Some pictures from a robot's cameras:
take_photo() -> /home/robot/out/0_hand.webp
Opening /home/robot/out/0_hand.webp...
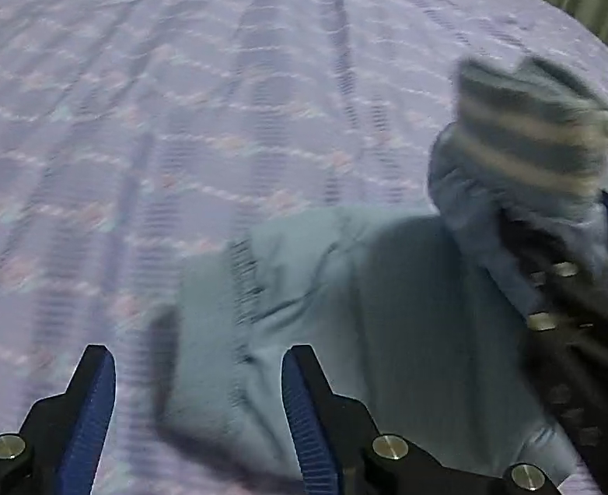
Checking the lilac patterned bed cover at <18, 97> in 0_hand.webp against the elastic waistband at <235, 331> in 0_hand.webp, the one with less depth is the elastic waistband.
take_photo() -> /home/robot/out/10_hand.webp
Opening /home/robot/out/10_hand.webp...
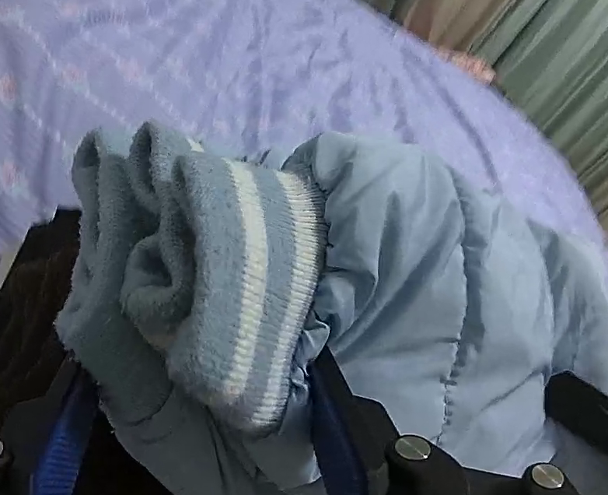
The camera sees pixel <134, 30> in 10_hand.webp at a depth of 407 millimetres.
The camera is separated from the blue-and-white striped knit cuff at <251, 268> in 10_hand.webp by 89 millimetres.
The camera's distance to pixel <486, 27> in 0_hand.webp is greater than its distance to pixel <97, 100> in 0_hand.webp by 353 millimetres.
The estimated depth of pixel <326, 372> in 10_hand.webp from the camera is 100 millimetres.
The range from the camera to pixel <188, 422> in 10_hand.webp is 103 millimetres.
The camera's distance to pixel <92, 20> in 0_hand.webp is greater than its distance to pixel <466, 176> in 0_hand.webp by 247 millimetres.
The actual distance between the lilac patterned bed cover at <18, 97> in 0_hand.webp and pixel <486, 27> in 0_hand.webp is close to 704 millimetres.
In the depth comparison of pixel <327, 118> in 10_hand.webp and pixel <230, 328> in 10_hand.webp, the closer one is pixel <230, 328> in 10_hand.webp.
